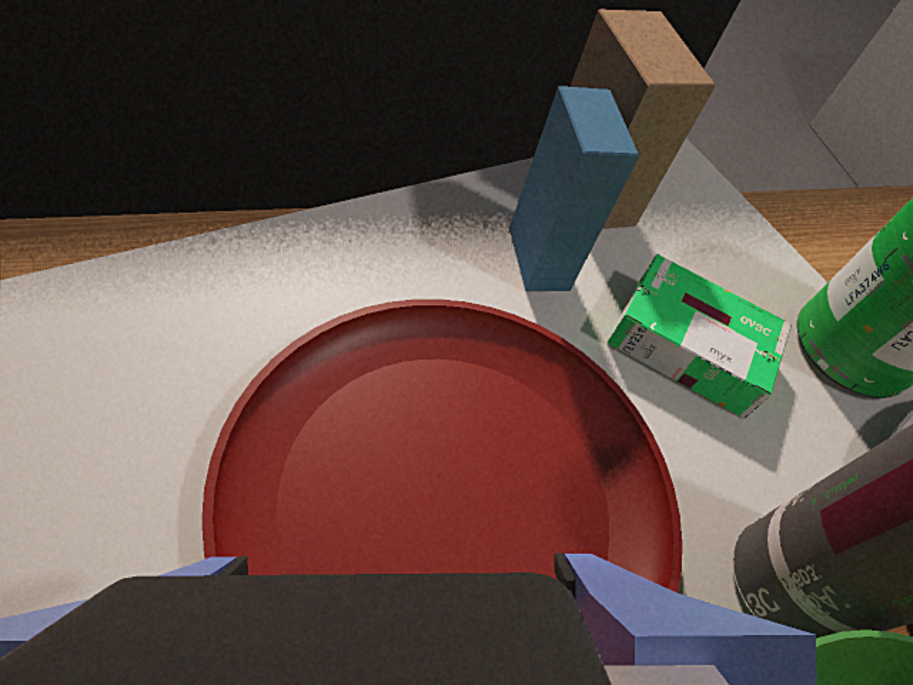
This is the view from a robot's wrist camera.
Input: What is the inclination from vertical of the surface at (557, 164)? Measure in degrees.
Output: 0
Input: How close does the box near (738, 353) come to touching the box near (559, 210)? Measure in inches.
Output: 1.2
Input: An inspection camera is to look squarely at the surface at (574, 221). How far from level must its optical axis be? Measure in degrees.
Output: 0
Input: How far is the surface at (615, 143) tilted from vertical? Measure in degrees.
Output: 90
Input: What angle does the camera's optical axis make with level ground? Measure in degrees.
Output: 54
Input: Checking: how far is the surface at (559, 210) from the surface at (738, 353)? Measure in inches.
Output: 4.4
